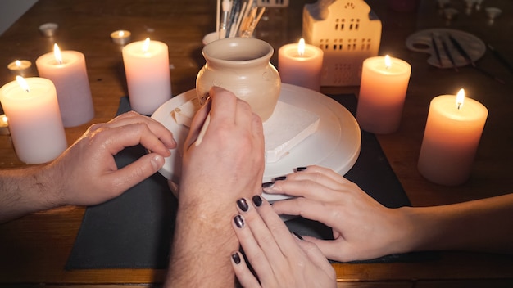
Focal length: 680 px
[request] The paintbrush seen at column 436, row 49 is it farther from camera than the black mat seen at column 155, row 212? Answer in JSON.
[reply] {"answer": true}
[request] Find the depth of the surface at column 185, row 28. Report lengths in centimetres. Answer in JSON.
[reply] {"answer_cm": 132.1}
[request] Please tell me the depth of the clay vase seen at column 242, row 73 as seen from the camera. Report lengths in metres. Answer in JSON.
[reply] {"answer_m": 0.811}
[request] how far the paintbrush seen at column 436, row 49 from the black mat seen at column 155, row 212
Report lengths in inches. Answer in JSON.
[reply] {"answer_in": 24.1}
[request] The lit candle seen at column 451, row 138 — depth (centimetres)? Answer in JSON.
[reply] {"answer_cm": 82.8}
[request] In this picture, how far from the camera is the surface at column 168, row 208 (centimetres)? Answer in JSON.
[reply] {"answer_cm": 80.9}
